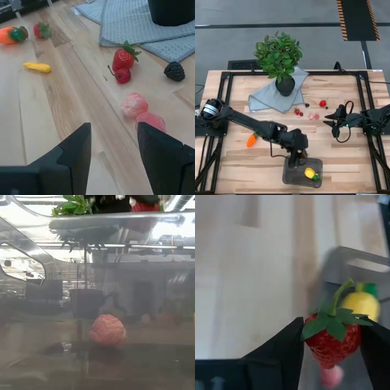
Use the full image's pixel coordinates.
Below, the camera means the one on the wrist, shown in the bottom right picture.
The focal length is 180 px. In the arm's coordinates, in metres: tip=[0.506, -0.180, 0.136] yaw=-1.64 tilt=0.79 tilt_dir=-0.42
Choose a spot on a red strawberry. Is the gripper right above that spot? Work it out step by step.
Red strawberry: pixel (332, 341)
Going straight down, the gripper lands at: (330, 324)
Gap right in the picture ~ -0.006 m
Gap up in the picture ~ -0.012 m
Picture right, in the arm's axes = (cos(yaw), sin(yaw)) = (cos(-1.64), sin(-1.64)) = (-0.069, -0.998)
Picture up, in the arm's axes = (-sin(yaw), cos(yaw)) = (0.998, -0.069)
Move = gap right * picture right + gap up * picture up = -0.006 * (-0.069, -0.998) + (-0.012) * (0.998, -0.069) = (-0.012, 0.007) m
Target = tip + move = (0.506, -0.180) + (-0.012, 0.007) = (0.494, -0.173) m
Distance to move = sqrt((-0.012)**2 + 0.007**2) = 0.014 m
Lined up (within 0.02 m)? 0.014 < 0.02, so yes
